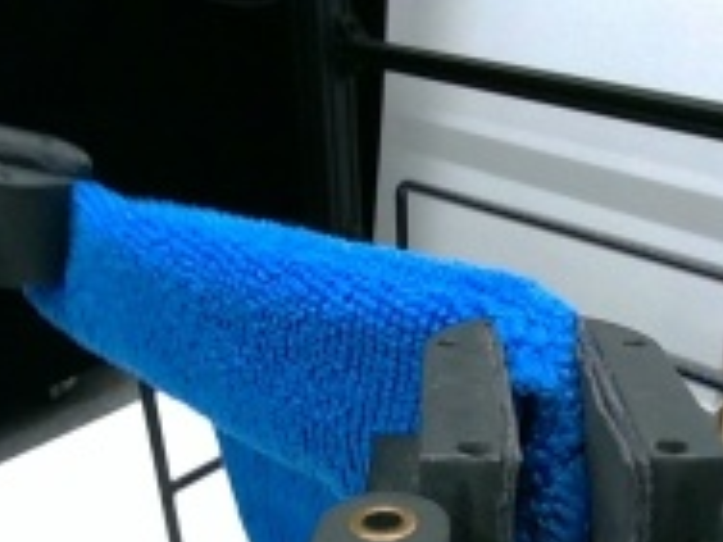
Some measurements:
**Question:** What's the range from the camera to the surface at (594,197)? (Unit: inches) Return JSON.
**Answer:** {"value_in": 60.0}

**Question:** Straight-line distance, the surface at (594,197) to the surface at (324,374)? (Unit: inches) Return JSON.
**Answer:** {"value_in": 57.9}

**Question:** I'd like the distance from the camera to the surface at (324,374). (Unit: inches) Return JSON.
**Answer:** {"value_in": 5.0}

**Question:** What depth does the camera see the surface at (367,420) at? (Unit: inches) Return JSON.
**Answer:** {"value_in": 4.9}

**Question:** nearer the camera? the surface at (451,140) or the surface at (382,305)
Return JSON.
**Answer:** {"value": "surface at (382,305)"}

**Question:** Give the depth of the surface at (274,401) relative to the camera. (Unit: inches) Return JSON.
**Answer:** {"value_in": 5.4}

